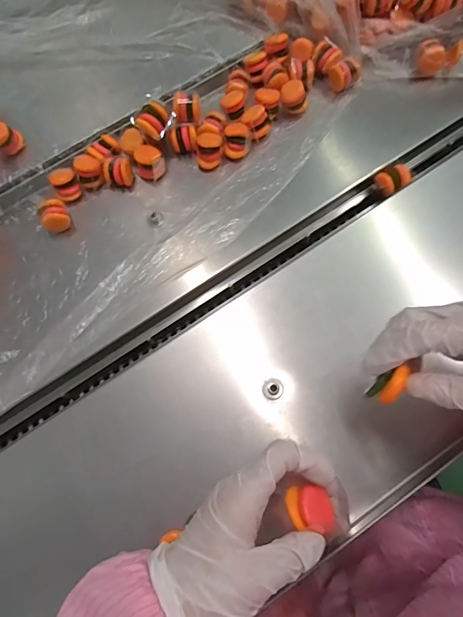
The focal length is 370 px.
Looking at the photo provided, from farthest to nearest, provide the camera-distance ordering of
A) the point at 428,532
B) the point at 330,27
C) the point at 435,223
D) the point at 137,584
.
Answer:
the point at 435,223 → the point at 330,27 → the point at 428,532 → the point at 137,584

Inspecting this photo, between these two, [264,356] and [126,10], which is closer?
[126,10]

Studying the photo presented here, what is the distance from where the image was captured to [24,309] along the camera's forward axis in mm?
405

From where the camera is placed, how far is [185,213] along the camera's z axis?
42.5 centimetres

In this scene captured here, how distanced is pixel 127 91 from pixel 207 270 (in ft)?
0.834

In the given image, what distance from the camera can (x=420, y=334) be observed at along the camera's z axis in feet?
0.710

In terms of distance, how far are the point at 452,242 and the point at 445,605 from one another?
1816mm

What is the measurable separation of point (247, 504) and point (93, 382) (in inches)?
10.13

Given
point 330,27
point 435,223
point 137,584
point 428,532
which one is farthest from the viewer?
point 435,223

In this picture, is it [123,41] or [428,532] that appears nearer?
[428,532]

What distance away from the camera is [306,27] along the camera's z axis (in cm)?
46.9

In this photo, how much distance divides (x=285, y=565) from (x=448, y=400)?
132 millimetres

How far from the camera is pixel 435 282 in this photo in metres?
1.998

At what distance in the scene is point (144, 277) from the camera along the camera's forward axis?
40.7 centimetres

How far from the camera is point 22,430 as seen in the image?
402 millimetres

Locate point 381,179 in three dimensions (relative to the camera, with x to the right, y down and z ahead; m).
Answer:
(0.168, -0.144, 0.418)

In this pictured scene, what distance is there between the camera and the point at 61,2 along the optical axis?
0.489 metres

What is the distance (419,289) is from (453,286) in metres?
0.190

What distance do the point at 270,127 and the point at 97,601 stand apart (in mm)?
468

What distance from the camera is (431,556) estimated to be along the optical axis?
0.361 meters

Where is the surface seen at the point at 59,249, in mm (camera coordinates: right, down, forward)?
(-196, -68, 427)

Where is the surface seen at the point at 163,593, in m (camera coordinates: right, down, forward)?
(-0.037, 0.154, 0.202)

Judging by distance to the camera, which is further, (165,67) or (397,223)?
(397,223)
